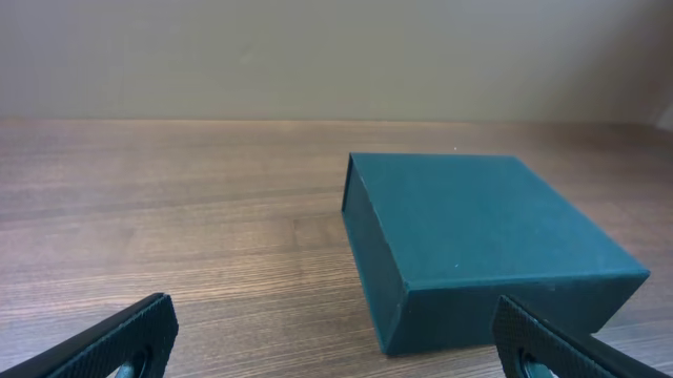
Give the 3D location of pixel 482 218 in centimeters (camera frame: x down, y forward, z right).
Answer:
(2.4, 28.9, 12.3)

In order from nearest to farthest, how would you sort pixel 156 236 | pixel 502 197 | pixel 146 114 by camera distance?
pixel 502 197, pixel 156 236, pixel 146 114

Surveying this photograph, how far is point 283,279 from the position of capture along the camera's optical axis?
31.4 cm

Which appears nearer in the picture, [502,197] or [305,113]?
[502,197]

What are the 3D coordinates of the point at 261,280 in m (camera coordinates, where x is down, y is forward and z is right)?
(0.083, 0.310, -0.069)

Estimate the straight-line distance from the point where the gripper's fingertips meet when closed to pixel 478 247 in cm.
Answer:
19.6

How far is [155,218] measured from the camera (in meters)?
0.363

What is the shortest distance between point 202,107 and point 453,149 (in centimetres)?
43.8

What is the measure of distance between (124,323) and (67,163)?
18.47 inches

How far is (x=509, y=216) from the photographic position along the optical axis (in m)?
0.295

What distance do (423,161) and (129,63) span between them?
1.524 feet

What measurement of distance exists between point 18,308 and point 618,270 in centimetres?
46.2

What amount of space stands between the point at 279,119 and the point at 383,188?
0.365m

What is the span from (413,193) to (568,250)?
0.129 meters

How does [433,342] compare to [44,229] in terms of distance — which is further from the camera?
[44,229]

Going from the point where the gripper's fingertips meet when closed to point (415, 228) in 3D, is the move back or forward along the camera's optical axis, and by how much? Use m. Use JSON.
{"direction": "forward", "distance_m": 0.173}

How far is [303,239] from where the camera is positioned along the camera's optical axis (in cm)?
36.2

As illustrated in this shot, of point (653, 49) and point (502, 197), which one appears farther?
point (653, 49)

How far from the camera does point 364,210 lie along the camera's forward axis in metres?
0.313

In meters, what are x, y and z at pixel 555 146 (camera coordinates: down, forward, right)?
(-0.085, 0.660, 0.427)

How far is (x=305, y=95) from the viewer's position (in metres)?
0.610

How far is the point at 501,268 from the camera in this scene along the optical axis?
242 millimetres

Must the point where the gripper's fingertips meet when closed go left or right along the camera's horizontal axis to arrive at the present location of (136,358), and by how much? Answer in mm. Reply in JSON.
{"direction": "left", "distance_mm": 46}

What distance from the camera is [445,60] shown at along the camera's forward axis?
63.5cm

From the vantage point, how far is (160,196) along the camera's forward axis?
15.55 inches

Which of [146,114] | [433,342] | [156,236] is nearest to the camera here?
[433,342]

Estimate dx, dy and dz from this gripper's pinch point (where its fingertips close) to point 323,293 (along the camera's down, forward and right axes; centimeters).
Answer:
(5.9, 21.2, -1.1)
